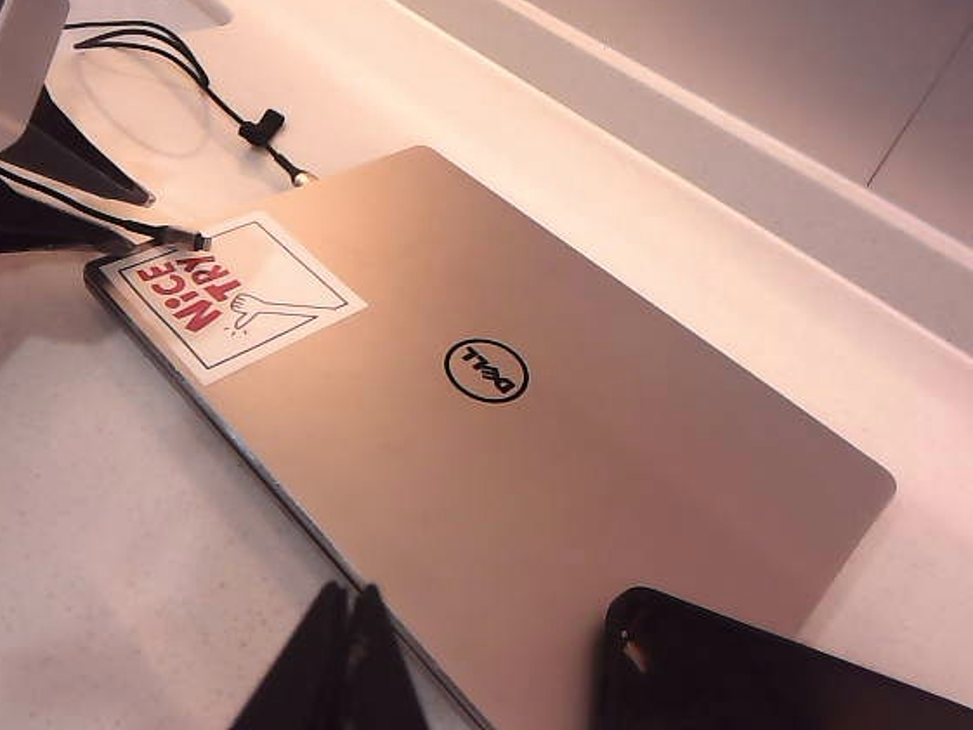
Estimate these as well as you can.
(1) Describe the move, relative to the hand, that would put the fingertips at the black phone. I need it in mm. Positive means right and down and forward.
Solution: (+92, +161, +107)
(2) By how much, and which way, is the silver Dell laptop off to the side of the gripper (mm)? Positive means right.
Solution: +39
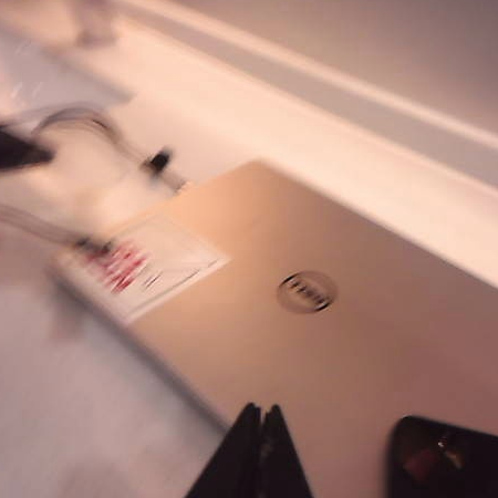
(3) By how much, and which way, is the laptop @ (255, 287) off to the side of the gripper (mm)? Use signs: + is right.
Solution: -38
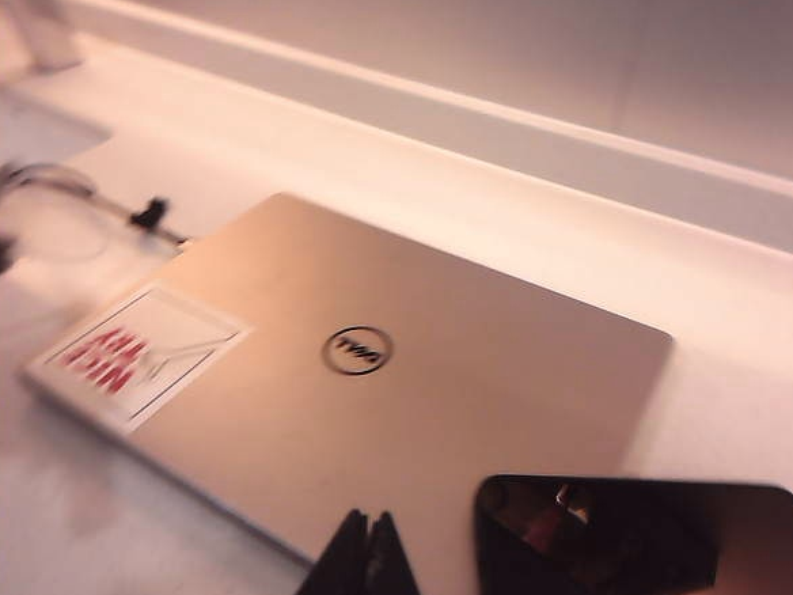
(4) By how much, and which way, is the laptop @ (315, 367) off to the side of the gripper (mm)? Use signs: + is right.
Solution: -62
